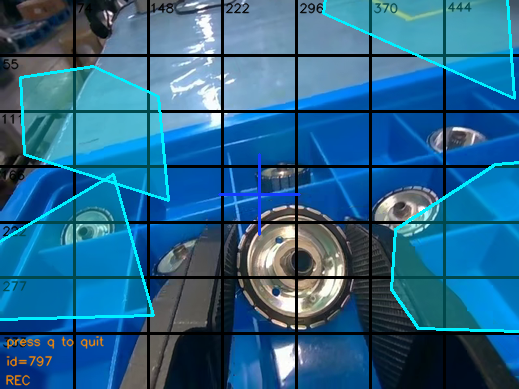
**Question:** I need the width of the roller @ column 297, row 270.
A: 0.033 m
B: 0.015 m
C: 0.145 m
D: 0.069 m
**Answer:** A

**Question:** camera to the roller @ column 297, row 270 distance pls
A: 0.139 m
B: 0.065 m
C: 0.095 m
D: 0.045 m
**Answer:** C

